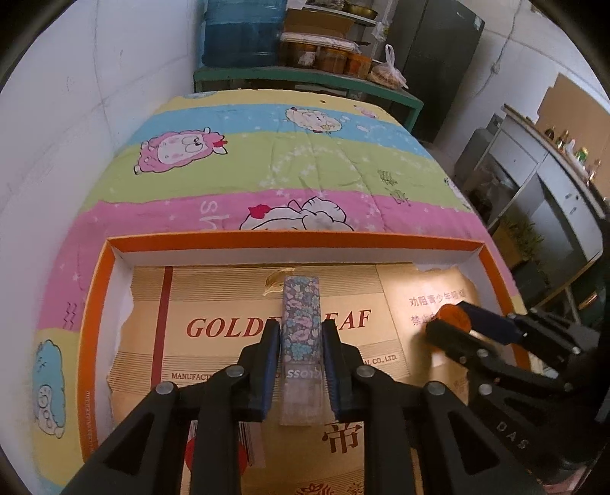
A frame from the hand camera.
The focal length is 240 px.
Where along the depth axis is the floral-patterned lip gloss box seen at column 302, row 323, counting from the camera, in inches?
4.5
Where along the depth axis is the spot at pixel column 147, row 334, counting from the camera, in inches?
4.4
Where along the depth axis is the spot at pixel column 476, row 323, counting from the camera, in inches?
5.2
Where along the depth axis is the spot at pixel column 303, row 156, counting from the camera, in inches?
9.5
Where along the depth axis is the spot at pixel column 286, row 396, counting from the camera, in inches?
3.6
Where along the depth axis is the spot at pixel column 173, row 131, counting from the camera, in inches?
9.9
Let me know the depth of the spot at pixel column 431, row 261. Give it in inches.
6.8
